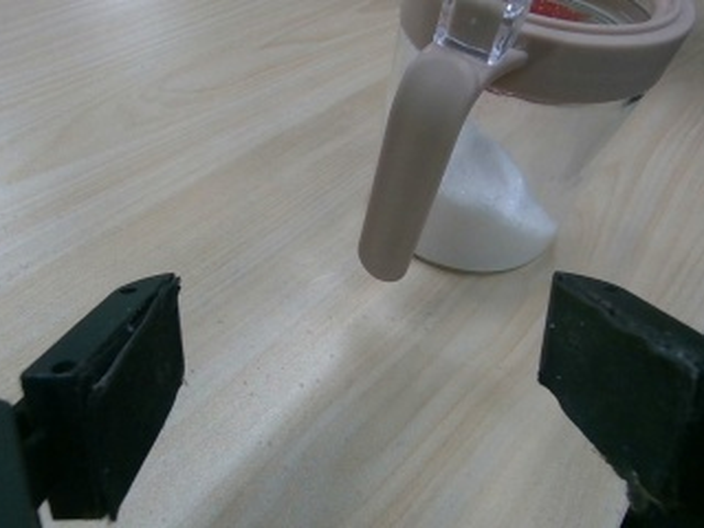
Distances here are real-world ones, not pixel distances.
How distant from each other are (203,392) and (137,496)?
33 mm

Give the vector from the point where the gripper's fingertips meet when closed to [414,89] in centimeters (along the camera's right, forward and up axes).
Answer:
(1.1, -0.1, 4.9)

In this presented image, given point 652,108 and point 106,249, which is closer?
point 106,249

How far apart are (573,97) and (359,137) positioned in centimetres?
12.6

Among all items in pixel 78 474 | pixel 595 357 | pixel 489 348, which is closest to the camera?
pixel 78 474

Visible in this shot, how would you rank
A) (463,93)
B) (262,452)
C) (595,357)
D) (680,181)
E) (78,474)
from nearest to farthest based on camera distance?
(78,474), (595,357), (463,93), (262,452), (680,181)

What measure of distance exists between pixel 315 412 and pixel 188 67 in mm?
209

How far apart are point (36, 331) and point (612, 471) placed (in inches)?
7.34

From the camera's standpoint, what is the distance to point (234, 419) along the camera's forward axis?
14.2cm

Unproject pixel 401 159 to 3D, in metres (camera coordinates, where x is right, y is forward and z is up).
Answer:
(0.012, 0.123, 0.027)

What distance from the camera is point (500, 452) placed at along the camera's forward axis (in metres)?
0.147

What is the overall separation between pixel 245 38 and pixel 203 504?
0.261 metres

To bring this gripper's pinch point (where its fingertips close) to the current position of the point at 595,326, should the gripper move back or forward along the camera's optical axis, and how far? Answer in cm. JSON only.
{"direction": "back", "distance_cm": 3.0}

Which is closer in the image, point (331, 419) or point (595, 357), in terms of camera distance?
point (595, 357)

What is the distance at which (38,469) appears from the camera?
5.9 centimetres

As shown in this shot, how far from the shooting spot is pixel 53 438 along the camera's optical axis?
0.061 m

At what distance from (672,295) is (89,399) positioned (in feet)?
0.693

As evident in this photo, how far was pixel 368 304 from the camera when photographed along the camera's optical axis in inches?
6.89

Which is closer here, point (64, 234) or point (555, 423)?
point (555, 423)

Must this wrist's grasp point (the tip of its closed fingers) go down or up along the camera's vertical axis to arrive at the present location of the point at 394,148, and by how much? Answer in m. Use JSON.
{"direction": "up", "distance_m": 0.037}

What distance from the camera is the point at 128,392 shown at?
0.230 feet

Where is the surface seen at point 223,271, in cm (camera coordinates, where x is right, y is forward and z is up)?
(-4.8, 17.6, -0.3)

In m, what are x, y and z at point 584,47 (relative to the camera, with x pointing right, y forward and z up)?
(0.055, 0.116, 0.052)

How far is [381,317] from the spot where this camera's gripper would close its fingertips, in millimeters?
60

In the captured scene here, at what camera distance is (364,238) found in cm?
14.8

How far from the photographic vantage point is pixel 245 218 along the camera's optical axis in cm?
19.4

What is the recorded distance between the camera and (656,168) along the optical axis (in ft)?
0.825
